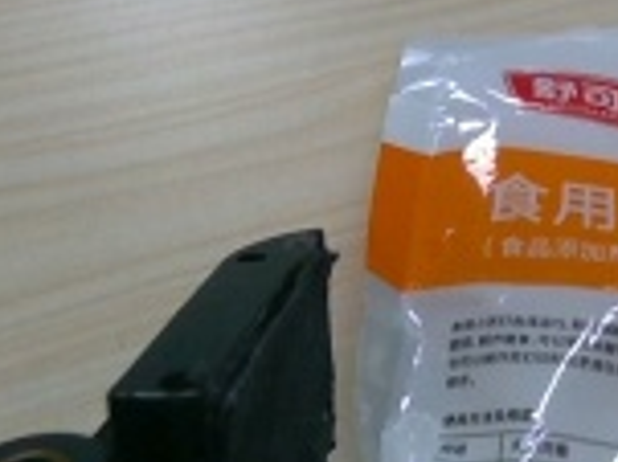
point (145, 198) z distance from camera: 212 mm
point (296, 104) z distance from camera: 230 mm
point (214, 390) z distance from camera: 73 mm
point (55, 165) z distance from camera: 219 mm
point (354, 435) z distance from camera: 172 mm
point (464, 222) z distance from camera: 181 mm
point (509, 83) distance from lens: 208 mm
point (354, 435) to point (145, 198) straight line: 75 mm
